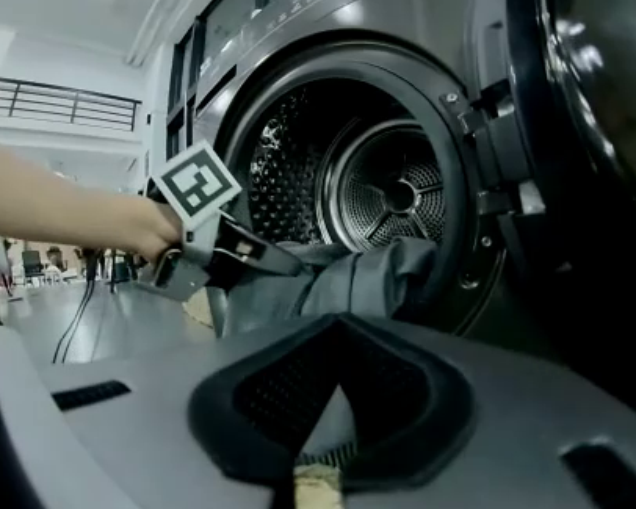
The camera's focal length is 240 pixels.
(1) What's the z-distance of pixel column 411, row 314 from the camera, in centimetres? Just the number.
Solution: 24.8
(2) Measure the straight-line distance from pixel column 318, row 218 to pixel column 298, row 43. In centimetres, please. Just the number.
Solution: 57.9
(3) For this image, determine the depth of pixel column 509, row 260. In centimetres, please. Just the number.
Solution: 17.3
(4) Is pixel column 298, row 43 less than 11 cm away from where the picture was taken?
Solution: No.
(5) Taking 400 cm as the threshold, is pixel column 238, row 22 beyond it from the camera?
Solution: No.
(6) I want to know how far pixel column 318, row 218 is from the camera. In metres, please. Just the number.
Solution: 0.797
